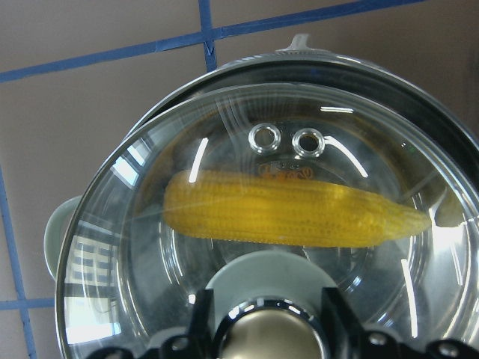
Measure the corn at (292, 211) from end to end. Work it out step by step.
Actual size: about 17.3 cm
Endpoints: (164, 200), (430, 224)
Size in pixels = sqrt((430 - 164)^2 + (224 - 200)^2) = 267 px
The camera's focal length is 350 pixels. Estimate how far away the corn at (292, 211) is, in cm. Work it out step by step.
Distance = focal length * actual size / size in pixels = 350 * 17.3 / 267 = 22.7 cm
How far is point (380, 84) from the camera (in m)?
0.176
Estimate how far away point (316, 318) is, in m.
0.147
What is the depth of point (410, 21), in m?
0.289
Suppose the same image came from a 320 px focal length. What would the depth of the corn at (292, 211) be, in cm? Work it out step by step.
Distance = focal length * actual size / size in pixels = 320 * 17.3 / 267 = 20.7 cm
